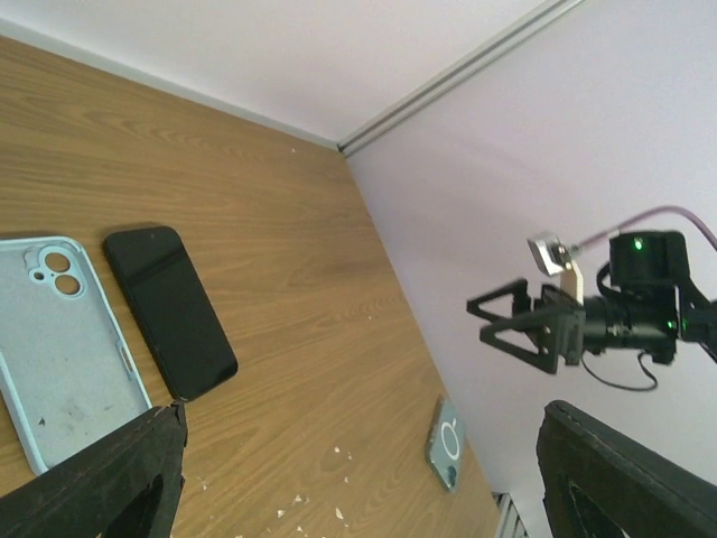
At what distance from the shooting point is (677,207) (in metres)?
0.65

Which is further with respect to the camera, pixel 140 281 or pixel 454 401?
pixel 454 401

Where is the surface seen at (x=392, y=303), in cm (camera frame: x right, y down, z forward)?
(6.0, 4.9, 73.8)

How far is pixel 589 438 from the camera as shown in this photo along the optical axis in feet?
0.24

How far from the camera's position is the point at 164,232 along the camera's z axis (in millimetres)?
388

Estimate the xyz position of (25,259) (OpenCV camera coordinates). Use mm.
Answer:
(-219, -9, 288)

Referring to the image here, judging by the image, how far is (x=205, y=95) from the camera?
0.56 meters

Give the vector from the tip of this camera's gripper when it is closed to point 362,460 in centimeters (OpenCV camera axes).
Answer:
(0.6, 17.8, 40.3)

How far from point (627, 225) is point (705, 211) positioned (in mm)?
98

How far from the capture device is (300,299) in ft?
1.74

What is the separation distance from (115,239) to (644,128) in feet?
2.39

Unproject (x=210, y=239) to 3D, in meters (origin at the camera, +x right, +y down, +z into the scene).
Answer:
(-0.148, -0.035, 0.443)

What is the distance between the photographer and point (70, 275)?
309 millimetres

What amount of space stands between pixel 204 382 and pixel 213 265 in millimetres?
123

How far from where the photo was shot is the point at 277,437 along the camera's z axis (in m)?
0.41

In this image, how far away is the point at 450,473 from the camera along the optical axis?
638mm

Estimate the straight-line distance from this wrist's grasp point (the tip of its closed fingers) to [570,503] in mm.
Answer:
43

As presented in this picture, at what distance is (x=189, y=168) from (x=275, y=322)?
18.6 centimetres

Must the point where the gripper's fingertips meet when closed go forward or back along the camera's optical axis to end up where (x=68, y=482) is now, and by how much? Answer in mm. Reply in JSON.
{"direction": "back", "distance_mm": 33}

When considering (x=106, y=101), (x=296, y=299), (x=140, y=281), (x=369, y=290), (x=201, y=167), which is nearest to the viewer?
(x=140, y=281)

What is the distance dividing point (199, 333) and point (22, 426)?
0.15 meters

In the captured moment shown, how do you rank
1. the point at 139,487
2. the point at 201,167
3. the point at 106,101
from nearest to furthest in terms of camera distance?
the point at 139,487
the point at 106,101
the point at 201,167

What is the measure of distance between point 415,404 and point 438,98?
0.54 meters

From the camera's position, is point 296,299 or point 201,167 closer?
point 201,167

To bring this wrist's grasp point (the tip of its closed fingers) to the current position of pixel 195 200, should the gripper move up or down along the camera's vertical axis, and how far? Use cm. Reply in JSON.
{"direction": "up", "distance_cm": 11.0}

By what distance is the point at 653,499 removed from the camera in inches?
2.30

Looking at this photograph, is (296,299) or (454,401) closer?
(296,299)
